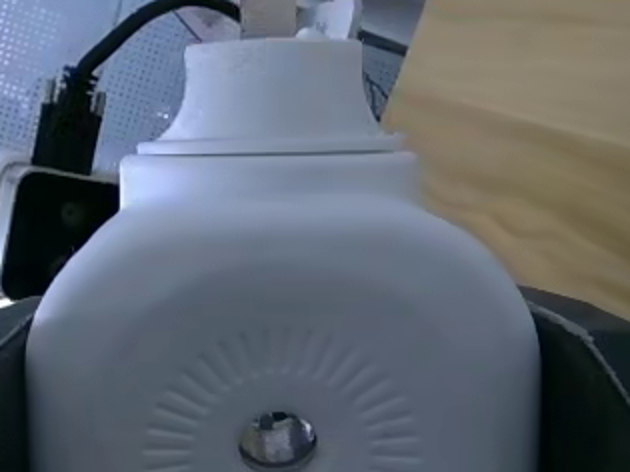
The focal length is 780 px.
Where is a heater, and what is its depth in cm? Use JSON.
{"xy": [273, 435], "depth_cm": 8.5}
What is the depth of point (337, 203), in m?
0.083
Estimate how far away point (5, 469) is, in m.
0.076
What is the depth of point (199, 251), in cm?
8.0
